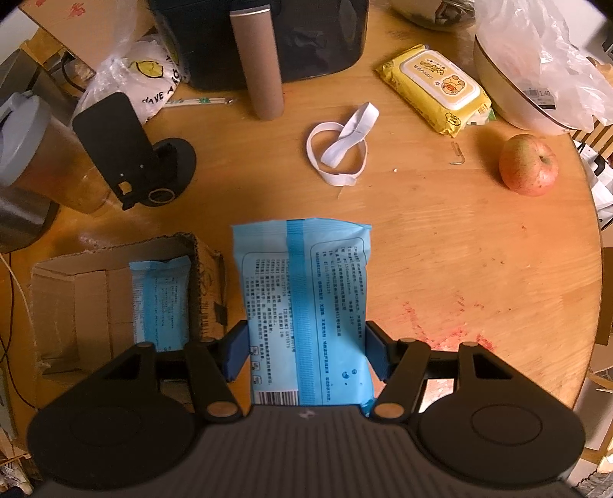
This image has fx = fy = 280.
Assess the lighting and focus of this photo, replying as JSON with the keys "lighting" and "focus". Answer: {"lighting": "bright", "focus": "mostly sharp"}
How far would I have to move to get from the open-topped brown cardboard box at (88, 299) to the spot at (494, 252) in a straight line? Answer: It's about 48.6 centimetres.
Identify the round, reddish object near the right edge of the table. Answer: It is an apple.
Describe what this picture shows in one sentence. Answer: A black gripper is positioned around a light blue printed package on a cluttered wooden table that also holds a cardboard box, a looped white strap, a yellow packet and an apple.
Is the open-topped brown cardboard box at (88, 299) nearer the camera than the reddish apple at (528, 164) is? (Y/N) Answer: N
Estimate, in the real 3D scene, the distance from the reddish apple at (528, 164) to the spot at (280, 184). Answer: My estimate is 27.7 centimetres.
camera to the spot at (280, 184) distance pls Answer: The spot at (280, 184) sits about 29.4 centimetres away.
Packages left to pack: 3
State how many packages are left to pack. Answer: 3 packages
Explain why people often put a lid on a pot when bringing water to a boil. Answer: A lid traps heat and steam, so the water boils sooner.
